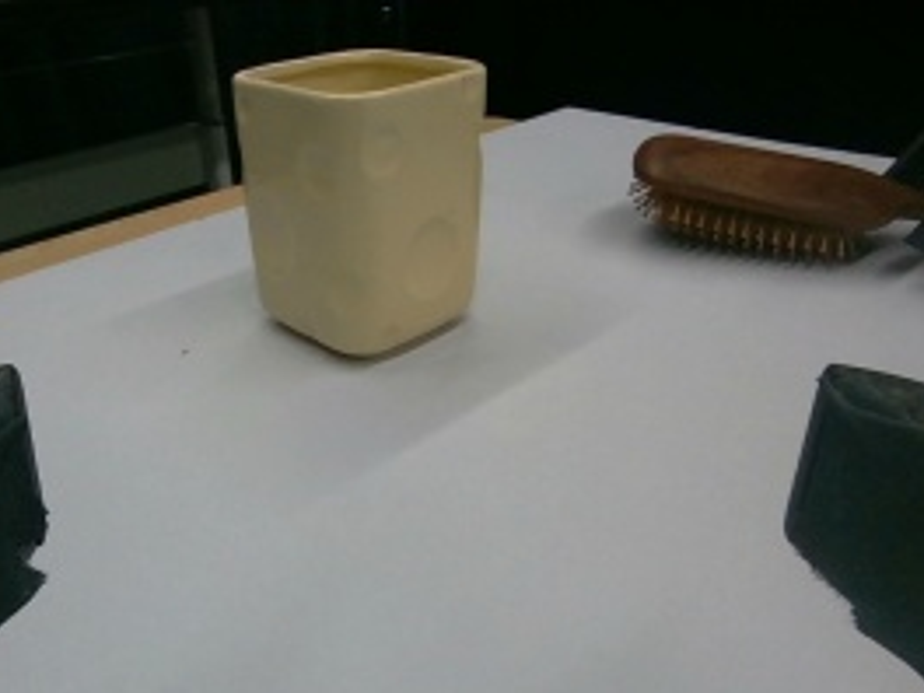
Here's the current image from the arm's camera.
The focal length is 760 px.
- With one ping from a sonar on the camera, would it pick up the echo off the cup before the one off the wooden hairbrush?
- Yes.
- If the robot was trying to centre the wooden hairbrush, did its aim overshoot to the left?
- Yes.
- Looking at this photo directly, which side of the picture is the wooden hairbrush on, right or left?
- Right.
- If the cup were picked up and set down right beside the wooden hairbrush, would it have moved mostly toward the camera or away from the camera?
- Away from the camera.
